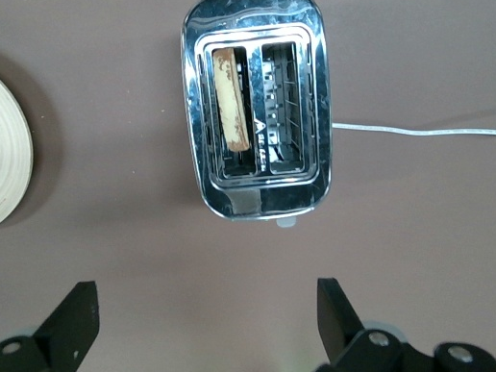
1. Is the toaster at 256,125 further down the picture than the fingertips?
no
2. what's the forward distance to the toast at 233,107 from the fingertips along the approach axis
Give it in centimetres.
19.6
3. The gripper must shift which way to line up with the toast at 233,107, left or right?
right
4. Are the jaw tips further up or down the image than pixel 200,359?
up
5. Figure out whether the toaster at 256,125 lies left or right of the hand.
right
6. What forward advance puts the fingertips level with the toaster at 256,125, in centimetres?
24.4
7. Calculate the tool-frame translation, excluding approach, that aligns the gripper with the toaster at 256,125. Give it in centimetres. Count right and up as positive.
3.8, 5.9
